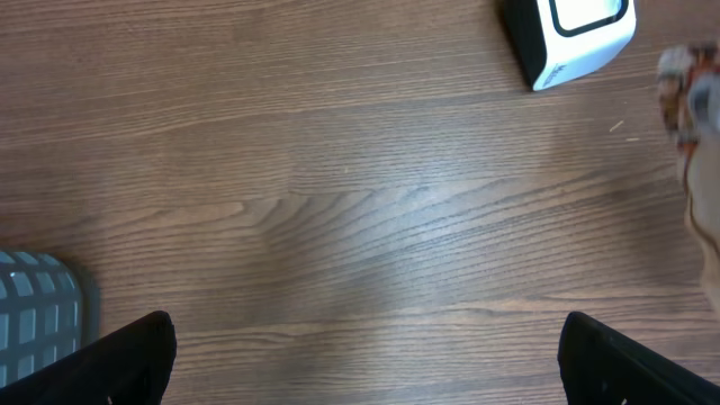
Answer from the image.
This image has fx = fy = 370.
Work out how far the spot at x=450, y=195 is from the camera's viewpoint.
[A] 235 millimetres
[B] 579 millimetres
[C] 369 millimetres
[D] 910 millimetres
[C] 369 millimetres
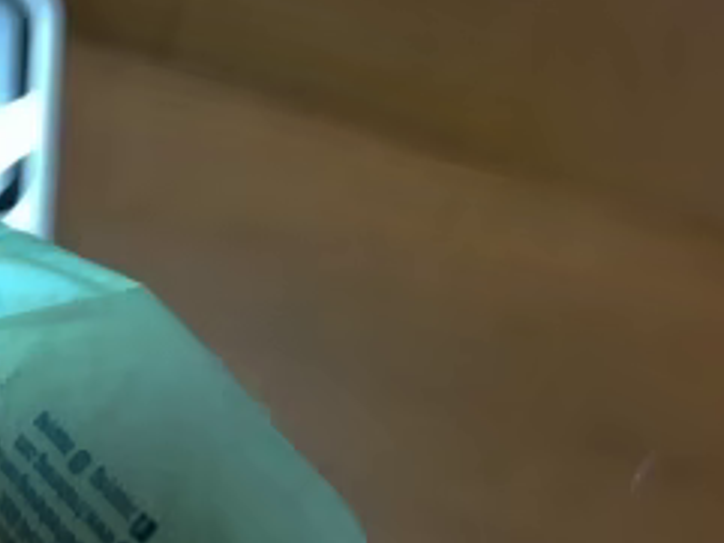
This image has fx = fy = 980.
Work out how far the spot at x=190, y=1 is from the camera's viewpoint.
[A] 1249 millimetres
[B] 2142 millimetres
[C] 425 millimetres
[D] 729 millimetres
[C] 425 millimetres
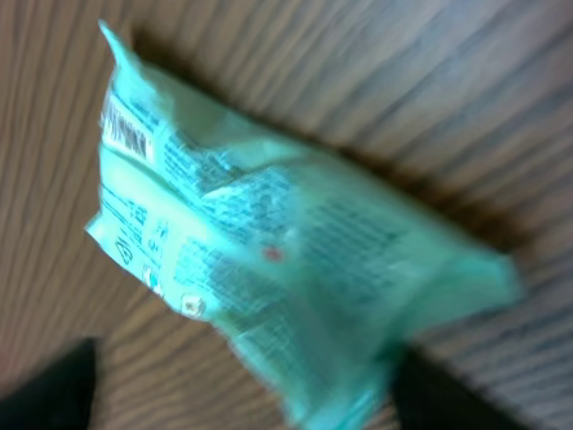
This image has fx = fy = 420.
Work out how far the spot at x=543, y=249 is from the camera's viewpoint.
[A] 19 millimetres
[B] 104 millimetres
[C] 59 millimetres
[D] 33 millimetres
[B] 104 millimetres
